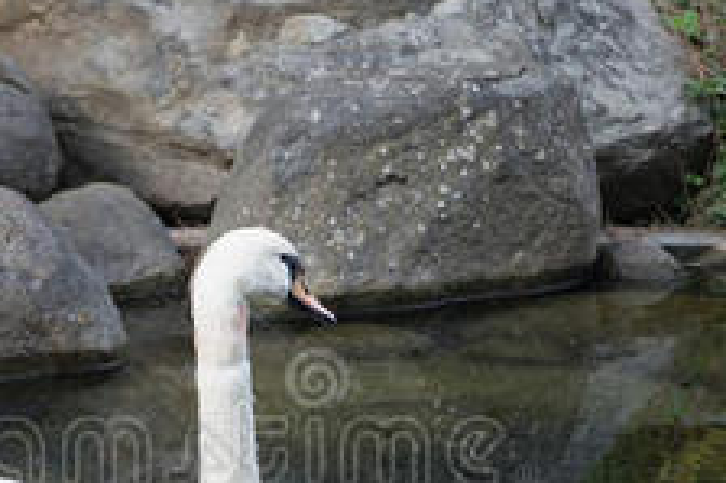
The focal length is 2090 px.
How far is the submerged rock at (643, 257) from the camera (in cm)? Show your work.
Edges: (598, 259), (684, 267)
Real size ≈ 38.2 cm
Size in the image = √((684 - 598)² + (267 - 259)²) = 86 px
Depth = focal length · real size / size in the image = 2090 · 38.2 / 86 = 928.3 cm
